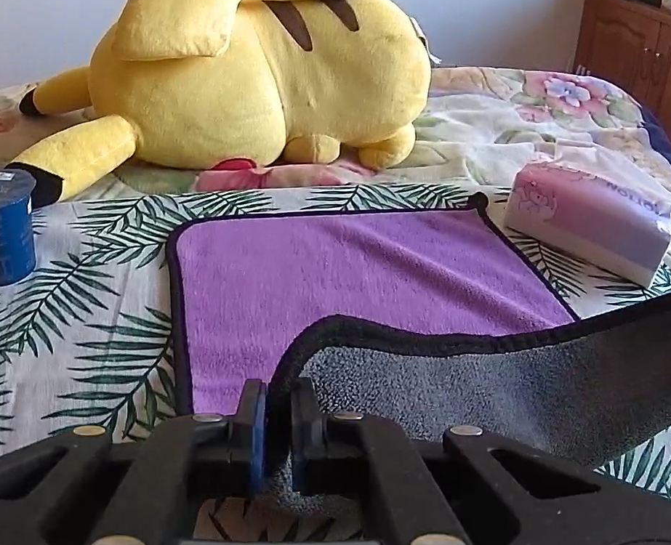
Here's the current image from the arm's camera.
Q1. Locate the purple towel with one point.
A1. column 350, row 278

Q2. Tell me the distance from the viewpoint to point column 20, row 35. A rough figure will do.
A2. 121 centimeters

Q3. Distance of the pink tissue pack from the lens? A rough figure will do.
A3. 42 centimeters

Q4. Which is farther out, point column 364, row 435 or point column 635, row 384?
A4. Point column 635, row 384

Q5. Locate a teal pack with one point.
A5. No teal pack in view, so I can't say.

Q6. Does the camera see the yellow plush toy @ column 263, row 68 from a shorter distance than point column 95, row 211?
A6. No

